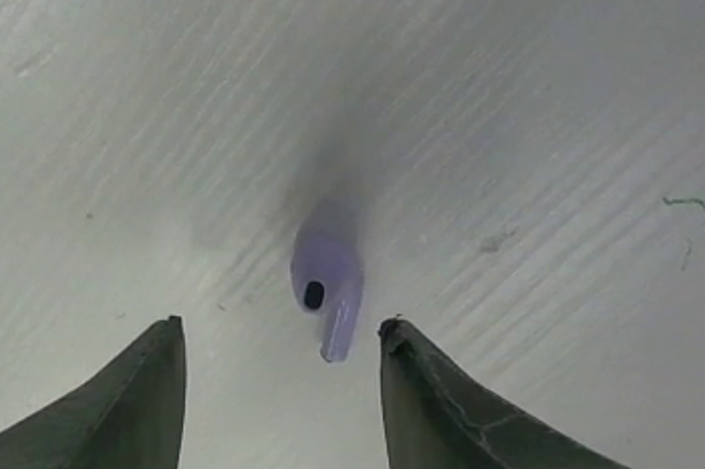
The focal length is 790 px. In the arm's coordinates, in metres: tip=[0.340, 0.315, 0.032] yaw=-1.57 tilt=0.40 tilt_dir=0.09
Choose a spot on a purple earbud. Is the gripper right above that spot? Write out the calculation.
Purple earbud: pixel (325, 262)
Spot straight below the gripper: (286, 280)
Offset right in the picture ≈ 0.008 m
Offset up in the picture ≈ 0.005 m
Picture right, in the arm's axes = (cos(yaw), sin(yaw)) = (cos(-1.57), sin(-1.57)) = (0.001, -1.000)
Picture up, in the arm's axes = (-sin(yaw), cos(yaw)) = (1.000, 0.001)
Move = offset right × picture right + offset up × picture up = 0.008 × (0.001, -1.000) + 0.005 × (1.000, 0.001) = (0.005, -0.008) m
Target = tip + move = (0.340, 0.315) + (0.005, -0.008) = (0.345, 0.307) m
Length of the move = √(0.005² + (-0.008)²) = 0.009 m
Lined up (within 0.02 m)? 0.009 < 0.02, so yes
